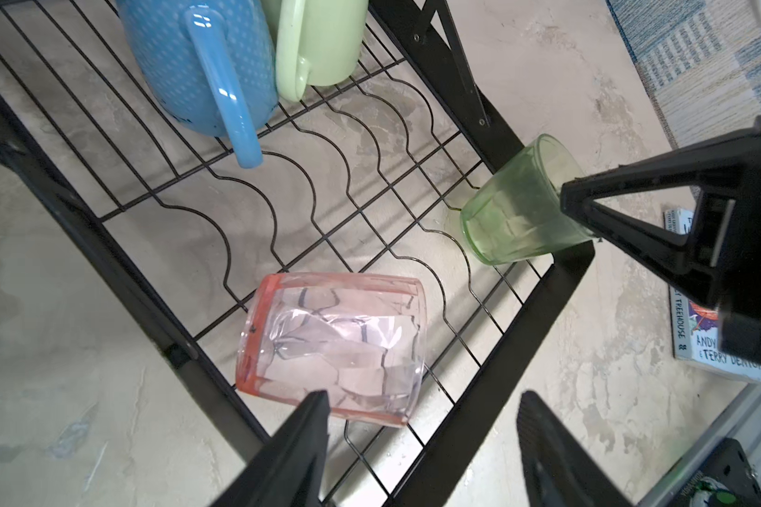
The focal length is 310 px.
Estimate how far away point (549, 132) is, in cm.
40.4
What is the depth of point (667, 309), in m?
0.403
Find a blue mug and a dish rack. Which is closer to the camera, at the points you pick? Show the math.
Blue mug: pixel (197, 36), depth ~ 15.3 cm
Dish rack: pixel (389, 146), depth ~ 28.8 cm
Depths: 15.3 < 28.8
Answer: blue mug
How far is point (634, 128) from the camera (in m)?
0.486
